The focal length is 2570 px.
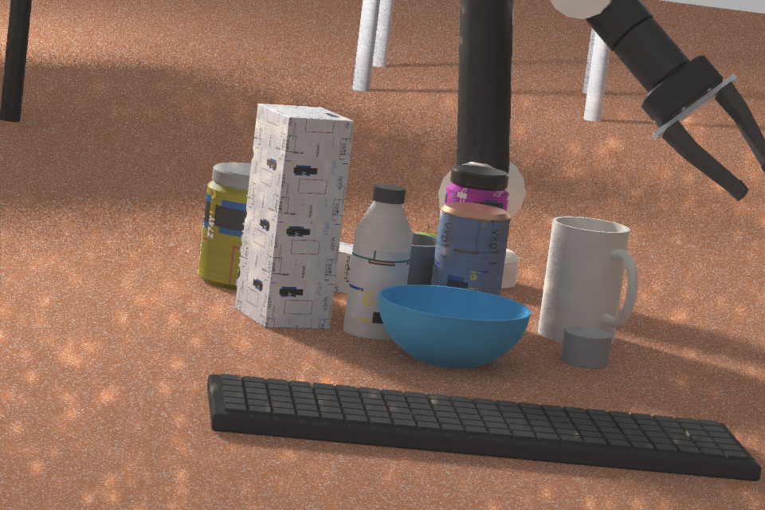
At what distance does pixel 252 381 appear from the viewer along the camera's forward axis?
6.811 ft

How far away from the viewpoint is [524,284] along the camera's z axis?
271.2 cm

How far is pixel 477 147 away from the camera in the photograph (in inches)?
103.99

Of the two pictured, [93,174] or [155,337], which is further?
[93,174]

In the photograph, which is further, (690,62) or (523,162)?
(523,162)

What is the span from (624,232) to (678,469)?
1.538ft

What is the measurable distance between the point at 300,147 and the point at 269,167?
0.043m

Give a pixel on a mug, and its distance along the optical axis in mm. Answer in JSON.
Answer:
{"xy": [586, 277], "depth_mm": 2436}

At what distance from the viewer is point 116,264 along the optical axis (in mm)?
2558

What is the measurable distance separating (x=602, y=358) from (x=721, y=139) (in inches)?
72.07

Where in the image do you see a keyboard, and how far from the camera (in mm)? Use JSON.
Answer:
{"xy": [476, 427], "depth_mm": 2016}

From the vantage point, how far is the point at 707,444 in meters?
2.054

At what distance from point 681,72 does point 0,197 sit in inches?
30.65

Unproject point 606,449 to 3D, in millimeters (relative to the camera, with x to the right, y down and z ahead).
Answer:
(176, 153, 2009)

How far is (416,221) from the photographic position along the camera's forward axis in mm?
3019

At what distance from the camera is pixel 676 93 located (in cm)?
257.8

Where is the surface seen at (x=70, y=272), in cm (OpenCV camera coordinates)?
(-30.3, 1.7, 248.9)

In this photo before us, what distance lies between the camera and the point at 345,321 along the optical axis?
2.380 metres

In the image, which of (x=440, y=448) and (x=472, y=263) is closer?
(x=440, y=448)
